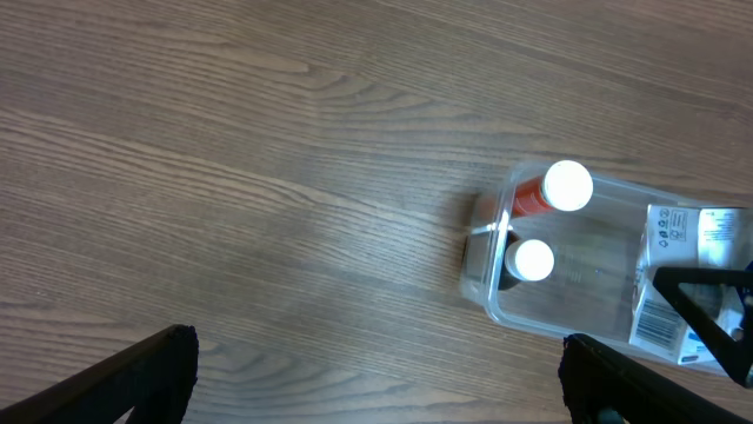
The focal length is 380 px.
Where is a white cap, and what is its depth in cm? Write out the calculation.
Location: (568, 183)
Edge pixels: (549, 168), (585, 204)
Span in the image = √((585 - 549)² + (204 - 168)²) = 51 px
Real span ≈ 3.4 cm
Depth = focal length × real span / span in the image = 380 × 3.4 / 51 = 25.3 cm
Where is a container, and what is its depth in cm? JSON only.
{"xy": [579, 300], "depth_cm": 39.7}
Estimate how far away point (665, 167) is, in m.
0.428
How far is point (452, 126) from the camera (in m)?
0.400
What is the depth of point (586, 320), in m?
0.396
